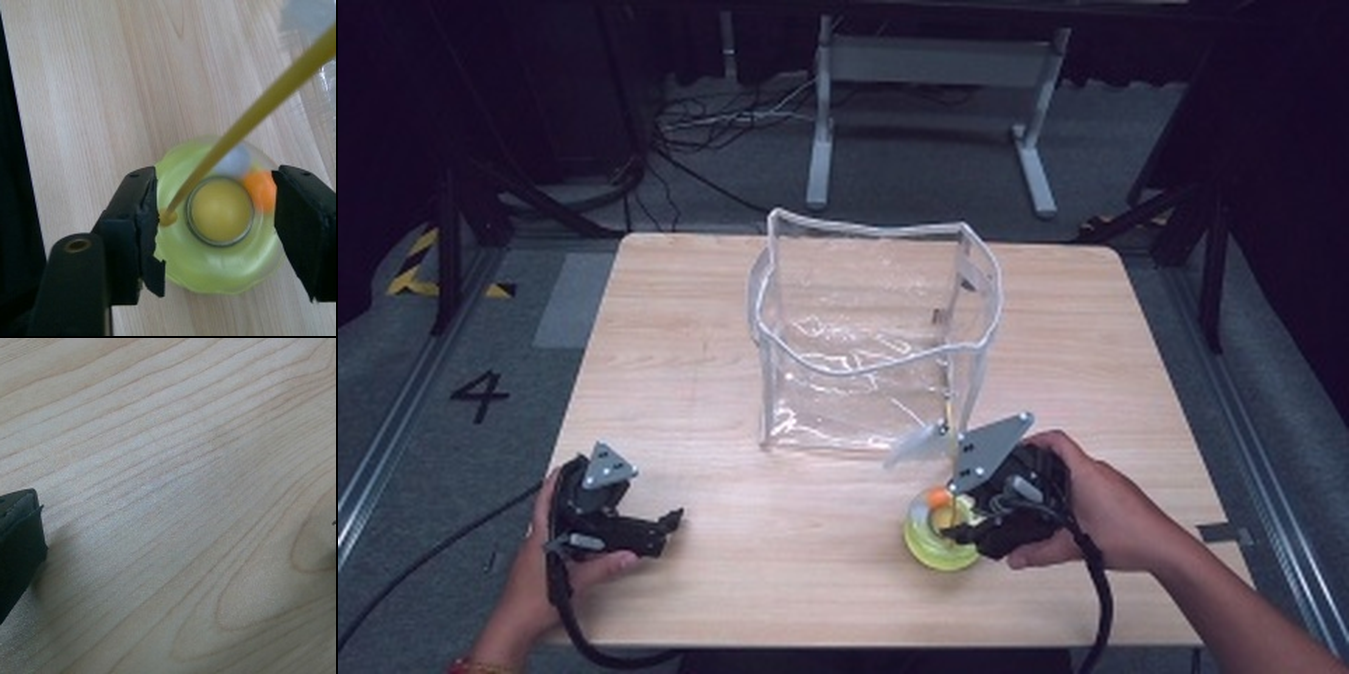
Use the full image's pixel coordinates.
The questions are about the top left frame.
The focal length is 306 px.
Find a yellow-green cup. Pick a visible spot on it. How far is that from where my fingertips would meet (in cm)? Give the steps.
Where the fingertips would meet: pixel (217, 185), depth ≈ 11.2 cm
Yellow-green cup: pixel (219, 234), depth ≈ 15.4 cm
Forward = object depth − fingertip depth = 15.4 − 11.2 = 4.2 cm
Right of the fingertips ≈ 0.5 cm
Down from the fingertips ≈ 2.7 cm
Distance = √(forward² + right² + down²) = √(4.2² + 0.5² + 2.7²) = 5.0 cm
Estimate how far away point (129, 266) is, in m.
0.08
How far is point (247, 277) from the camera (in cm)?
15.9
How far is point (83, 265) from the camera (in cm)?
6.5
